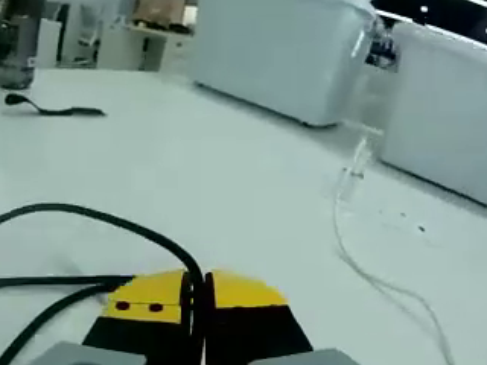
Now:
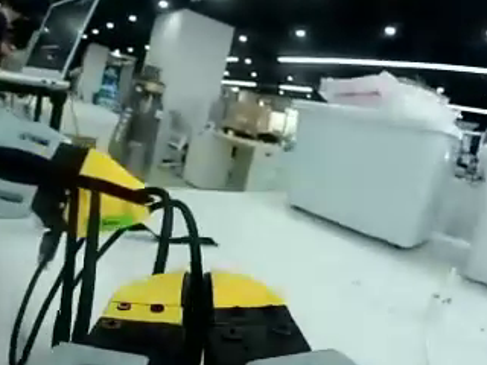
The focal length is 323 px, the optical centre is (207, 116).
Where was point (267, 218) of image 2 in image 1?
[166, 92]
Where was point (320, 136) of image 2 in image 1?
[222, 7]
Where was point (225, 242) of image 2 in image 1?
[117, 113]
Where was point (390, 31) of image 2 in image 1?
out of view
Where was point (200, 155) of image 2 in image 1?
[111, 50]
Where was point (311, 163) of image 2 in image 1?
[213, 37]
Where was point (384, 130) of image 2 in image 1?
[290, 2]
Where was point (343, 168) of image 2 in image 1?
[246, 41]
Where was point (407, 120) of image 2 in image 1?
out of view
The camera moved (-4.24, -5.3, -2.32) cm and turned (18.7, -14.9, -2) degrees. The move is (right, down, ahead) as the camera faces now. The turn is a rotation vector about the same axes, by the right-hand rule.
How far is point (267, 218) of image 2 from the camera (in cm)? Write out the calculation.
Same point in image 1: (166, 92)
Lens distortion: too large to triangulate
Depth by eye ≈ 66.4 cm
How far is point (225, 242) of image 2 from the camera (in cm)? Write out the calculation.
Same point in image 1: (117, 113)
Lens distortion: too large to triangulate
Depth by eye ≈ 47.7 cm
